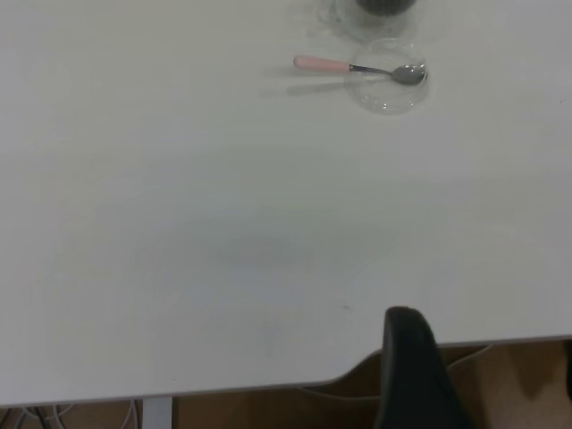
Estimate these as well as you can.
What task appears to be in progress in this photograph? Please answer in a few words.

Possibly picking up or placing a spoon

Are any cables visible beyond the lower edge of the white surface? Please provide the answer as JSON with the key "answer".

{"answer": "yes"}

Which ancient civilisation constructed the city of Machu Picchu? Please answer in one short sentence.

Machu Picchu was constructed by the Inca civilisation.

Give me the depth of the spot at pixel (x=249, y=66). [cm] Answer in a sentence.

The camera is separated from the spot at pixel (x=249, y=66) by 58.2 cm.

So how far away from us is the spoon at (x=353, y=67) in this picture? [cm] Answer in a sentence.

The spoon at (x=353, y=67) lies at roughly 58.1 cm from the camera.

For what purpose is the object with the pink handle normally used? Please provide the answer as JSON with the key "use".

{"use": "stirring or scooping food and drink"}

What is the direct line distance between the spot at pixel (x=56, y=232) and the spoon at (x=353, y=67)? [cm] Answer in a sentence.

As the crow flies, the spot at pixel (x=56, y=232) to the spoon at (x=353, y=67) is 33.7 cm.

